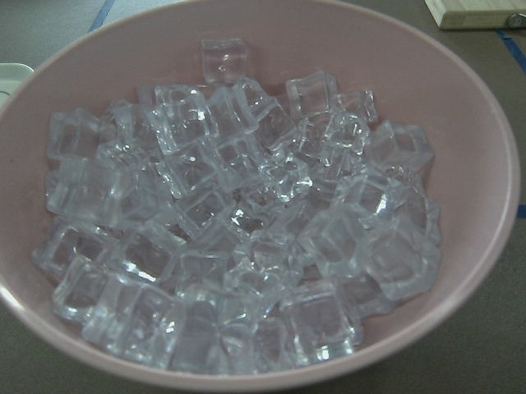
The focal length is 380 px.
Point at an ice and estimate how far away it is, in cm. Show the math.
Pixel: (223, 55)
Edge pixels: (202, 62), (245, 59)
Size in the image = sqrt((245 - 202)^2 + (62 - 59)^2) = 43 px
Real size: about 2.4 cm
Distance from the camera = focal length * real size / size in the image = 380 * 2.4 / 43 = 21.2 cm
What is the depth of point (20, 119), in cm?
15.7
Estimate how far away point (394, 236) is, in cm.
14.5
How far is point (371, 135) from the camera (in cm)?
19.1
